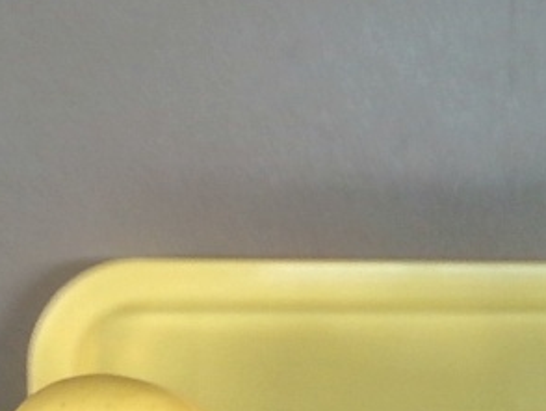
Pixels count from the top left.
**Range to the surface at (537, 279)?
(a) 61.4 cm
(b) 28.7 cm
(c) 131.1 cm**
(b)

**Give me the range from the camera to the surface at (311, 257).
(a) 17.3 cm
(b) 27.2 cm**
(b)

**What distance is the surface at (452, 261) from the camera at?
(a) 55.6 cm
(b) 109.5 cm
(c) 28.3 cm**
(c)

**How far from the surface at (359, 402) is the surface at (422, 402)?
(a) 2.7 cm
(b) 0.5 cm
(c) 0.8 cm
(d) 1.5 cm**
(a)

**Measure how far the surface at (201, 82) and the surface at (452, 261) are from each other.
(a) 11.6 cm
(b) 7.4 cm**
(a)

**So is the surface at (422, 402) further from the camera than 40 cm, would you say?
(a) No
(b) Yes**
(a)

